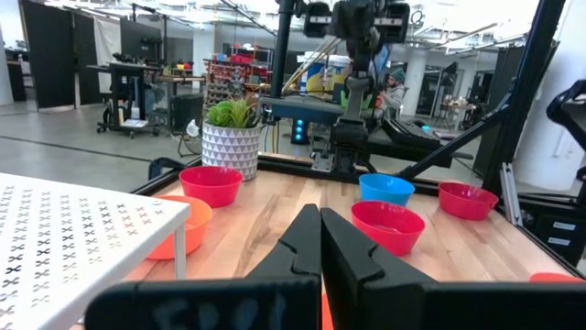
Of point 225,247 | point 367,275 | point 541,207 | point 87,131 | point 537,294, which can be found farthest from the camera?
point 87,131

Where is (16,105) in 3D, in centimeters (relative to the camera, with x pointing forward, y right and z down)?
(390.3, -370.3, -82.1)

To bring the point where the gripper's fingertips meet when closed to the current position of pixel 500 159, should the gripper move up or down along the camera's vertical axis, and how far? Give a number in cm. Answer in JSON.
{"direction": "up", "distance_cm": 4.0}

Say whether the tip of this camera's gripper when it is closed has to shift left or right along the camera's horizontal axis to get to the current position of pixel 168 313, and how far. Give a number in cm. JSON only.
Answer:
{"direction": "left", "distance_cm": 2.6}

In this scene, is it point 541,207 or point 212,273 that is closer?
point 212,273

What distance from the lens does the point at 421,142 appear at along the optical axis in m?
0.995

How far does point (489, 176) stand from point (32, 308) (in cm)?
93.9

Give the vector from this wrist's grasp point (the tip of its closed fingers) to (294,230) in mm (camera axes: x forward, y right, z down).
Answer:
(-26, -10, -1)

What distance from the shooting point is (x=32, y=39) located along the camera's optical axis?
137.45 inches

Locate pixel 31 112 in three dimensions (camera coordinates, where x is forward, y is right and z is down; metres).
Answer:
(3.719, -3.346, -0.702)

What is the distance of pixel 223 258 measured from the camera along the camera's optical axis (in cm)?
48.0

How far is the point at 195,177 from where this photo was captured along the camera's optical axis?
0.679 m

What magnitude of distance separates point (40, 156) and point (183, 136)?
1.257 metres

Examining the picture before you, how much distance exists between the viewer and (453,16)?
13.727ft

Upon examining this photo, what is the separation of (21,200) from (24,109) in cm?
494.4

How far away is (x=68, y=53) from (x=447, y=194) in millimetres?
4867

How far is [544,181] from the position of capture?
10.458 ft

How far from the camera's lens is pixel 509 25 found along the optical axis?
4.016 meters

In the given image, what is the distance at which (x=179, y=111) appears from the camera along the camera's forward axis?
145.53 inches

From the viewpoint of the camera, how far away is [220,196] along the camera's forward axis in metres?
0.629

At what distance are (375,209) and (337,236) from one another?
0.588 metres

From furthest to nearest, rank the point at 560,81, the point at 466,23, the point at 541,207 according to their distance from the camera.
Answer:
the point at 466,23
the point at 560,81
the point at 541,207

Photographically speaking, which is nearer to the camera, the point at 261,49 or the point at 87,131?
the point at 87,131

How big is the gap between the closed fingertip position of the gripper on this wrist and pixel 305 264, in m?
0.046

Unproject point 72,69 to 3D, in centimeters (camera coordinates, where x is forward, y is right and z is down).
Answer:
(398.1, -302.3, -133.6)

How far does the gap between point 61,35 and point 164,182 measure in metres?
4.445
